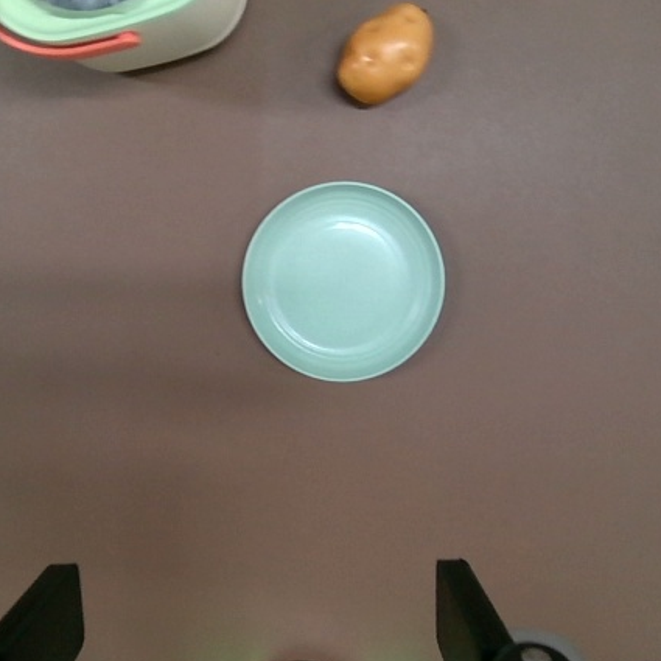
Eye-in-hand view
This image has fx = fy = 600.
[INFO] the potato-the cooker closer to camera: the cooker
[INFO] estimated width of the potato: 93 mm
